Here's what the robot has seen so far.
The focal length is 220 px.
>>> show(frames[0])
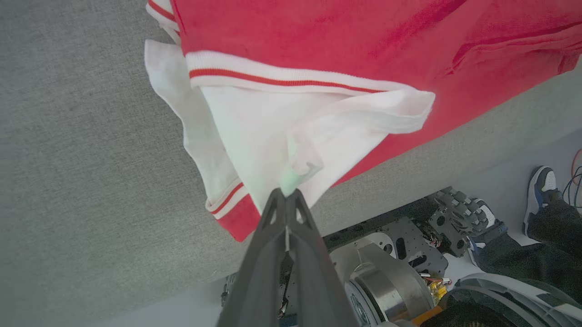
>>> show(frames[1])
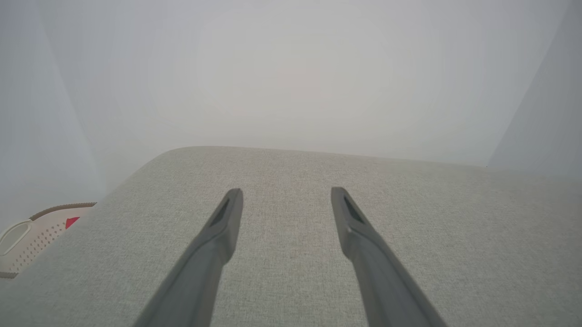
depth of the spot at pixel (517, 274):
23.6 centimetres
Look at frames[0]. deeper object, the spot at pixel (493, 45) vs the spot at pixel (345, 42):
the spot at pixel (493, 45)
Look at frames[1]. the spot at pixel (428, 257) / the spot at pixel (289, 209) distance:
17.8 centimetres
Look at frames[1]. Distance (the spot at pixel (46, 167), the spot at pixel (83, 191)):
16.4 centimetres
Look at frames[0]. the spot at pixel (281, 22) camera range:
15.7 centimetres
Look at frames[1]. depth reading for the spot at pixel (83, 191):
75.9 centimetres
